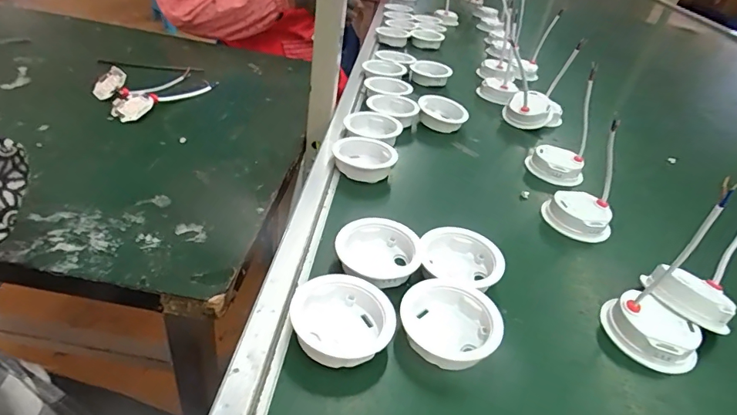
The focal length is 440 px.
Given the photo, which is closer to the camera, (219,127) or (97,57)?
(219,127)

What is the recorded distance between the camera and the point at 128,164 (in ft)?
1.657

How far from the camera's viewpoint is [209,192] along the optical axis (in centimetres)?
48.0

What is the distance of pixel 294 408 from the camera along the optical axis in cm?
102.4

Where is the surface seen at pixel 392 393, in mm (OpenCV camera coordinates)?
(57, 450, 1078)

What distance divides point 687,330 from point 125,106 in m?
0.648

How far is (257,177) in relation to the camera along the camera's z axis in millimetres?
508

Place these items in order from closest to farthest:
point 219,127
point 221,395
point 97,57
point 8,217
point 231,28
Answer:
1. point 221,395
2. point 8,217
3. point 219,127
4. point 97,57
5. point 231,28

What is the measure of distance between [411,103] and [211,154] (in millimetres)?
281

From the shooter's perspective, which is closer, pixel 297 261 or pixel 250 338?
pixel 250 338

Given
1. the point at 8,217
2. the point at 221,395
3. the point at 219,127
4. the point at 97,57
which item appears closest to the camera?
the point at 221,395

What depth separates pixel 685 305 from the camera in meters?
0.361

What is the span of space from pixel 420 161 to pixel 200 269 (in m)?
0.355

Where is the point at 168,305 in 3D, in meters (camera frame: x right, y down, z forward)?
(-0.166, 0.081, 0.368)

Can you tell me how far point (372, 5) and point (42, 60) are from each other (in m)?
1.030

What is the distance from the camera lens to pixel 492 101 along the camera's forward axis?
732 mm

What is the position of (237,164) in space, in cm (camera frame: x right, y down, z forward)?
(-15.4, -5.0, 52.3)

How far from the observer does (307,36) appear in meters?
1.025

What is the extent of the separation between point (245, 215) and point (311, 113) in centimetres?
19.2

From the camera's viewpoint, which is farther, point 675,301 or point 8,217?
point 675,301

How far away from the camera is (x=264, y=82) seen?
738 millimetres

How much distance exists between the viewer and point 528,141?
0.673 m

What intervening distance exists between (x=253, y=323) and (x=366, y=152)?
274mm
